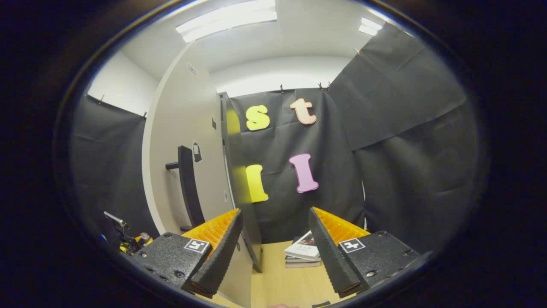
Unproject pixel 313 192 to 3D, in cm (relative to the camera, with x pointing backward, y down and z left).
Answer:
(-102.9, 31.7, -30.9)

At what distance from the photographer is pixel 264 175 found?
111.7 cm

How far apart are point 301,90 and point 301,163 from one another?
2.672 ft

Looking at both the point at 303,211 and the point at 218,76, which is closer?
the point at 303,211

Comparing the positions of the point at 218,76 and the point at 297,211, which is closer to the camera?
the point at 297,211

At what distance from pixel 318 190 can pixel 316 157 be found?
0.989 feet

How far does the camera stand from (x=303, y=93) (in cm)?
117.5

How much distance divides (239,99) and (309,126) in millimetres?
799

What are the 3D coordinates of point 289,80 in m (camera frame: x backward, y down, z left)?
(-1.266, -0.945, -0.160)

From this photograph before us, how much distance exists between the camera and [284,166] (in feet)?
3.634

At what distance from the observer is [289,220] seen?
3.346 feet

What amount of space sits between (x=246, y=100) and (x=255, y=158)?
704mm

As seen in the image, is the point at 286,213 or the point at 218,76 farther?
the point at 218,76

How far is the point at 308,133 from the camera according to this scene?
111.7cm

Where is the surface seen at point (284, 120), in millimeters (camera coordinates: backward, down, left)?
(-1169, -366, -89)

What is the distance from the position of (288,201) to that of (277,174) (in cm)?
26.7

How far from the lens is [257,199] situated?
1084mm

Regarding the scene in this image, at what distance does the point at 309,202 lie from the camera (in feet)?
3.347

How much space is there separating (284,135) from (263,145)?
0.210 metres

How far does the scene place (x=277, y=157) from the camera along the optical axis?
112.4 centimetres

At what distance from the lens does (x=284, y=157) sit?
3.671 ft
